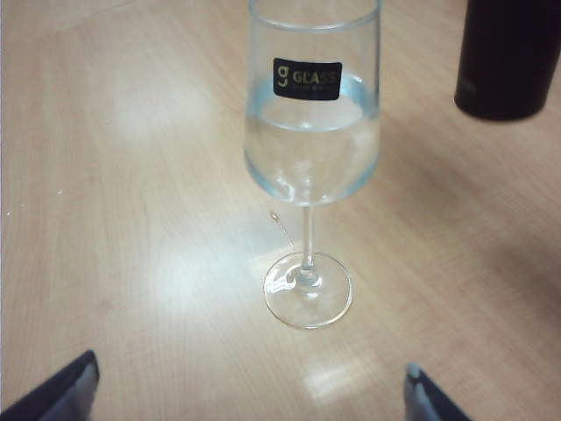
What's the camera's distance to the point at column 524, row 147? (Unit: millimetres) 460 millimeters
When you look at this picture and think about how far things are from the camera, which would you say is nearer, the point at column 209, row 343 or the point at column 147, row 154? the point at column 209, row 343
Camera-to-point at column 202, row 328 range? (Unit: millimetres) 311 millimeters
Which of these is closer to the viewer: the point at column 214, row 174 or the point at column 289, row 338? the point at column 289, row 338
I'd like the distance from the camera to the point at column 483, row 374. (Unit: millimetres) 280 millimeters
